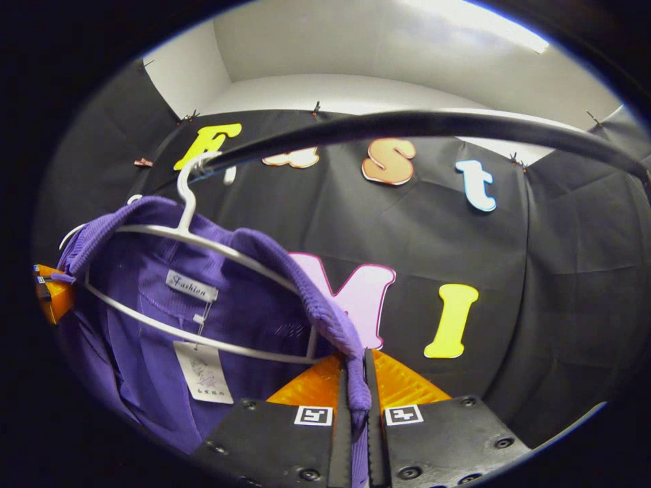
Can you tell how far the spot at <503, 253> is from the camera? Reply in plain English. The camera sees the spot at <503, 253> at a depth of 0.633 metres.
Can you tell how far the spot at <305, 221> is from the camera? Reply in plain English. The camera sees the spot at <305, 221> at a depth of 0.687 metres.
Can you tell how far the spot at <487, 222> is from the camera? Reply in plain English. The camera sees the spot at <487, 222> at a depth of 0.667 metres.
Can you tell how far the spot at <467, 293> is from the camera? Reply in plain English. The camera sees the spot at <467, 293> at a depth of 0.597 metres.
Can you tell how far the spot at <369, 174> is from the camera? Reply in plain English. The camera sees the spot at <369, 174> at a depth of 0.720 metres.
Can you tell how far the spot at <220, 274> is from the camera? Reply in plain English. The camera sees the spot at <220, 274> at a depth of 0.181 metres.
